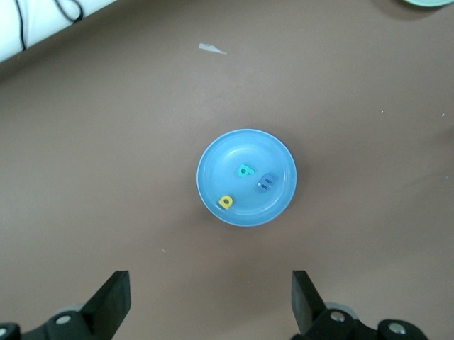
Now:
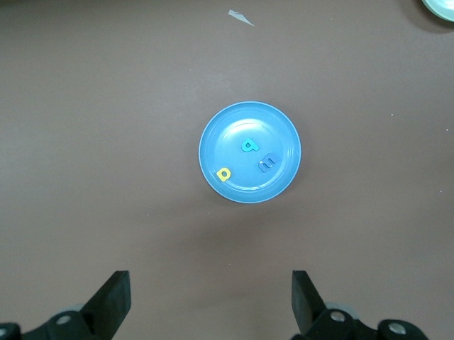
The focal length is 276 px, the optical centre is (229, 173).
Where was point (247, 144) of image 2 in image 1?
[243, 170]
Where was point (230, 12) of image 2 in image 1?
[200, 46]
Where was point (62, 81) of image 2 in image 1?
[59, 144]
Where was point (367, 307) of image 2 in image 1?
[390, 300]
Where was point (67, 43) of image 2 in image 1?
[55, 109]
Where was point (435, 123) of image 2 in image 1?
[428, 111]
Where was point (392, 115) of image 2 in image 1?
[382, 112]
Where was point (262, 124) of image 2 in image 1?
[253, 147]
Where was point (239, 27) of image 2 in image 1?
[212, 59]
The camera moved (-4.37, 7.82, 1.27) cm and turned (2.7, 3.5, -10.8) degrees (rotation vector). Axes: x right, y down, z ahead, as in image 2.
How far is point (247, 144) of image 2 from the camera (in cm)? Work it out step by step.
Match in image 1: (243, 170)
Lens distortion: small
With the camera's turn undone = (243, 170) rotated by (-2.7, -3.5, 10.8) degrees = (225, 184)
Disparity in y = 184 - 144 = 40 px
Pixels from centre = 184 - 173 = 11 px
Depth = (focal length * move down - pixels from centre * move ahead) / disparity = (276 * 7.82 - 11 * 1.27) / 40 = (2158.32 - 13.97) / 40 = 2144.35 / 40 = 53.6 cm
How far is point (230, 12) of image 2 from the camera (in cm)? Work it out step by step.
Match in image 1: (200, 46)
Lens distortion: small
With the camera's turn undone = (200, 46) rotated by (-2.7, -3.5, 10.8) degrees = (207, 56)
Disparity in y = 56 - 12 = 44 px
Pixels from centre = 56 - 173 = -117 px
Depth = (focal length * move down - pixels from centre * move ahead) / disparity = (276 * 7.82 - (-117) * 1.27) / 44 = (2158.32 - (-148.59)) / 44 = 2306.91 / 44 = 52.4 cm
